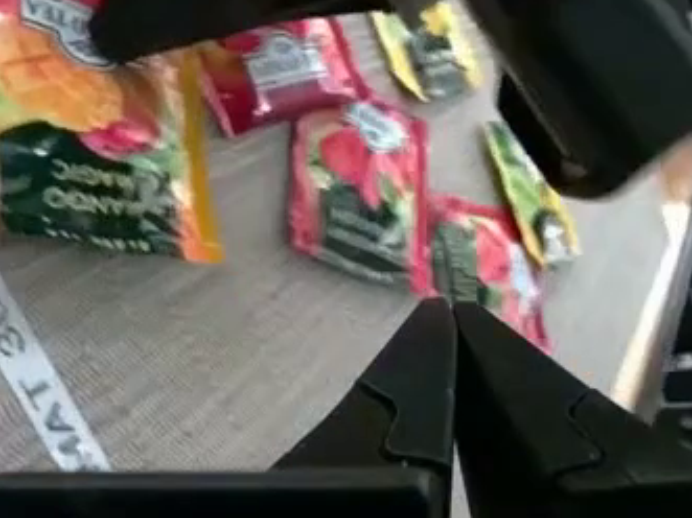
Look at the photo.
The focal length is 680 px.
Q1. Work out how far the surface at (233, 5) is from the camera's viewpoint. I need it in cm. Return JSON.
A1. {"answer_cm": 16.6}

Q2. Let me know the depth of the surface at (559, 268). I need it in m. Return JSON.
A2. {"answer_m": 0.346}

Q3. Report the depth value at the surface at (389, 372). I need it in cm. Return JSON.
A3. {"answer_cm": 7.9}

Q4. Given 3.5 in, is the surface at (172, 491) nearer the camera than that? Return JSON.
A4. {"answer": true}

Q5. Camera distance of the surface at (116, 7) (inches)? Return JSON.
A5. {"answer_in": 6.8}

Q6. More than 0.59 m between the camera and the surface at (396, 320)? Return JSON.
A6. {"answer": false}

